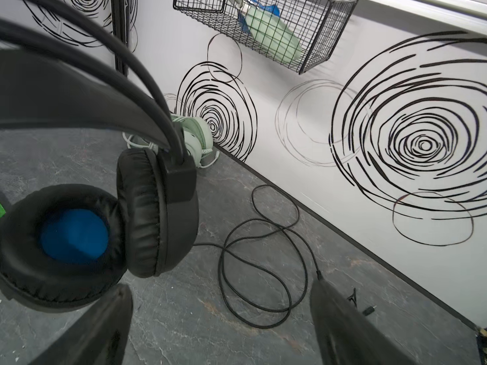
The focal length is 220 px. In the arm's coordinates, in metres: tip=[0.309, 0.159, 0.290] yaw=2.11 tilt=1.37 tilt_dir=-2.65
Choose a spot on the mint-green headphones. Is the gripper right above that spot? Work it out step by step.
Mint-green headphones: pixel (197, 136)
Going straight down, the gripper lands: below the picture
Gap right in the picture ≈ -0.003 m
Gap up in the picture ≈ 0.405 m
Picture right, in the arm's axes = (cos(yaw), sin(yaw)) = (cos(2.11), sin(2.11)) = (-0.513, 0.858)
Picture up, in the arm's axes = (-sin(yaw), cos(yaw)) = (-0.858, -0.513)
Move = gap right × picture right + gap up × picture up = -0.003 × (-0.513, 0.858) + 0.405 × (-0.858, -0.513) = (-0.346, -0.210) m
Target = tip + move = (0.309, 0.159) + (-0.346, -0.210) = (-0.037, -0.051) m
Distance to move = √((-0.346)² + (-0.210)²) = 0.405 m
Lined up (within 0.02 m)? 0.405 ≥ 0.02, so no
